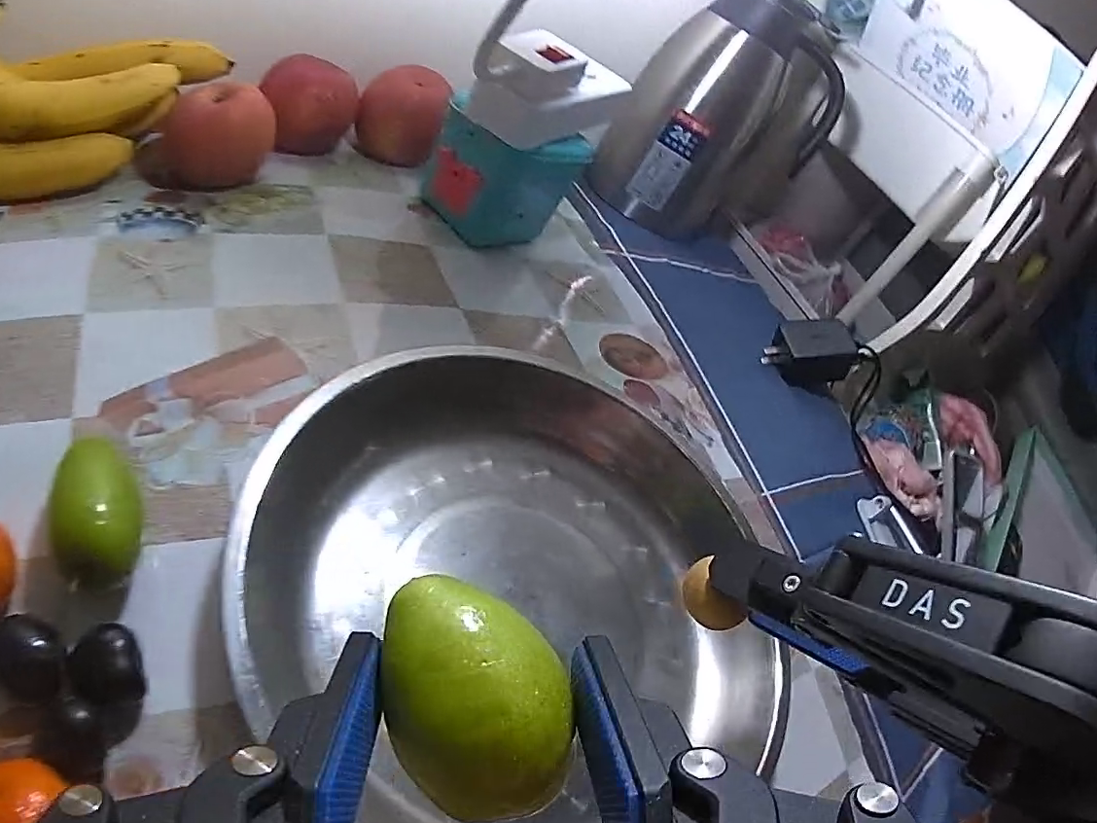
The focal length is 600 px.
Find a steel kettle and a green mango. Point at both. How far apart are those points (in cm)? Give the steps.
Steel kettle: at (725, 119), depth ≈ 40.4 cm
Green mango: at (477, 712), depth ≈ 9.6 cm
Difference across the image ≈ 41.6 cm
Depth difference = 40.4 − 9.6 = 30.8 cm
Total distance = √(difference across the image² + depth difference²) = √(41.6² + 30.8²) = 51.8 cm
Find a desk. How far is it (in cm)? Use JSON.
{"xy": [5, 352], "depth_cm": 20.6}
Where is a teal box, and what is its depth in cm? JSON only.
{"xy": [506, 182], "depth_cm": 32.4}
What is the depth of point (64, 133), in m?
0.242
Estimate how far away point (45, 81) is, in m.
0.221
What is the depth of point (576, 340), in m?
0.348
